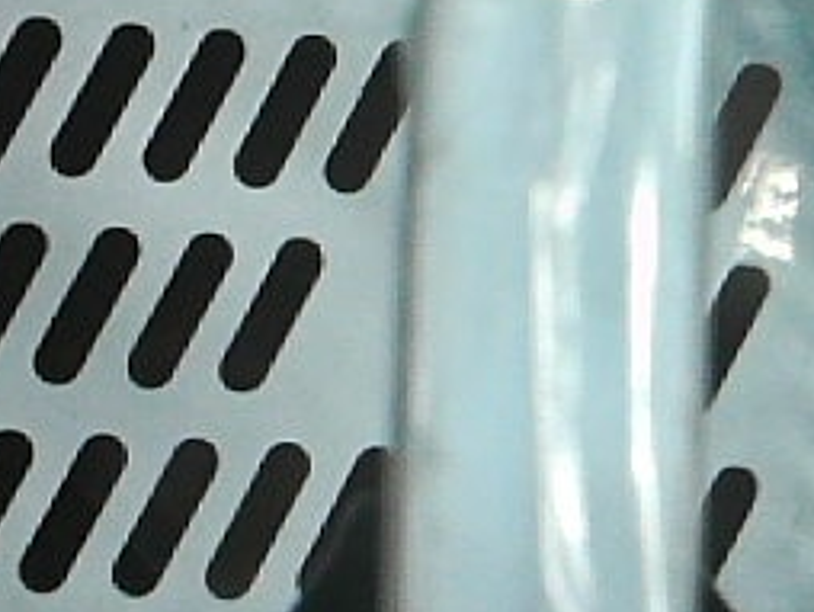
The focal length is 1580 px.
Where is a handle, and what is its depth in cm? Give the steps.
Location: (543, 571)
Endpoints: (410, 261), (699, 268)
Apparent span = √((699 - 410)² + (268 - 261)²) = 289 px
Real span ≈ 1.4 cm
Distance = focal length × real span / apparent span = 1580 × 1.4 / 289 = 7.7 cm
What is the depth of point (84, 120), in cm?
30.7
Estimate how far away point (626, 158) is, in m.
0.076
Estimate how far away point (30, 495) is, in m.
0.307
